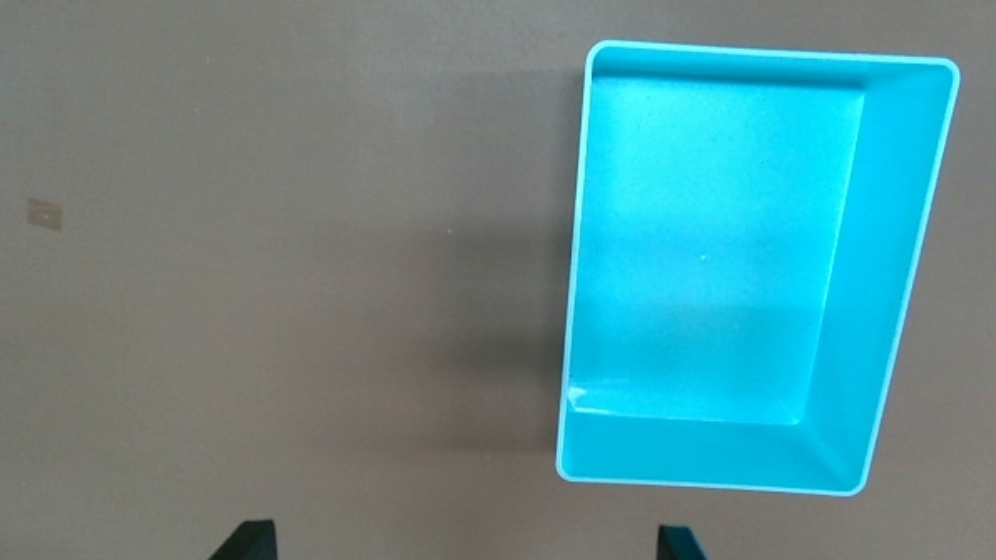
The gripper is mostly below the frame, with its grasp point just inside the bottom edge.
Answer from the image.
Question: By how much should the gripper move forward to bring its tips level with the bin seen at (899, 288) in inches?
Answer: 11.6 inches.

Question: From what the wrist cam shows, up or down to be dead-on the bin?
Answer: Up.

Question: Determine if the bin is positioned left of the end effector. Answer yes or no.
Answer: No.

